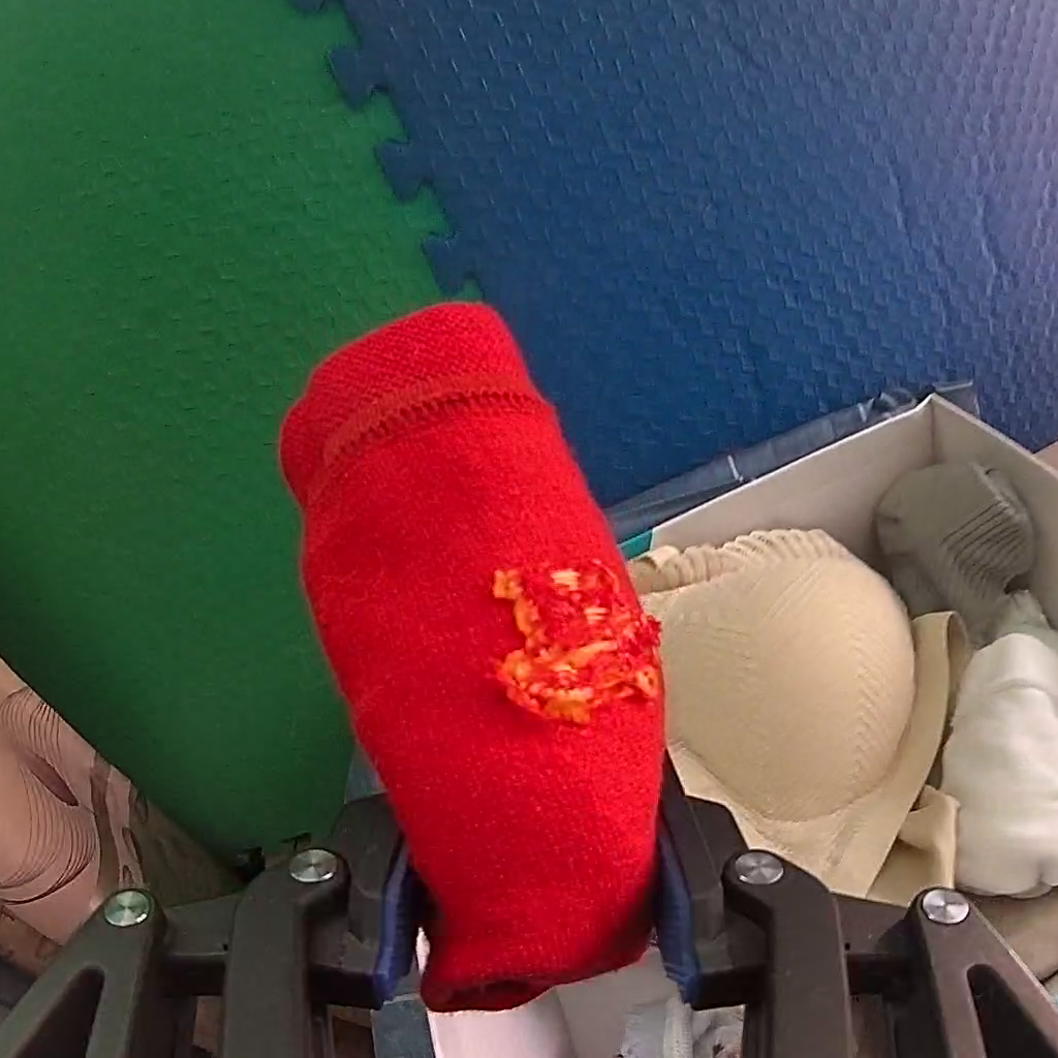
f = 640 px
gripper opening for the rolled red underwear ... 0.05 metres
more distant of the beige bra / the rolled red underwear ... the beige bra
